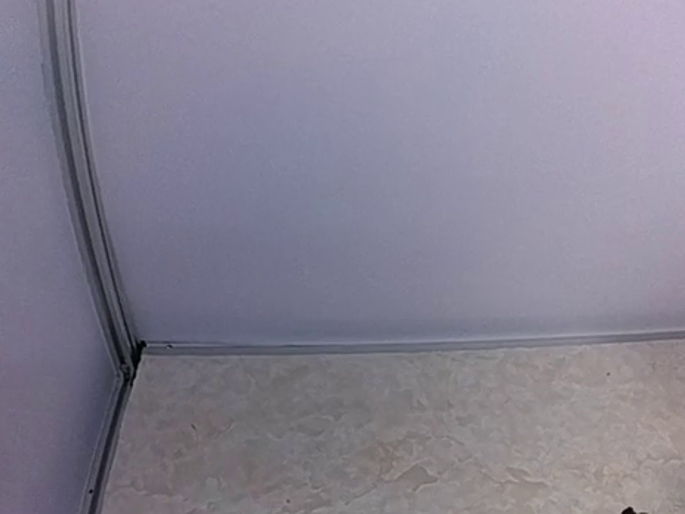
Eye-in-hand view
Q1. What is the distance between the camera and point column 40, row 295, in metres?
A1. About 0.469m.

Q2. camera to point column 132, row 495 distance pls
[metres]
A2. About 0.473m.

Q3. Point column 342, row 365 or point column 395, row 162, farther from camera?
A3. Point column 342, row 365.

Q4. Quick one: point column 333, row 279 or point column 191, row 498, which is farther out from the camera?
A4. Point column 333, row 279.

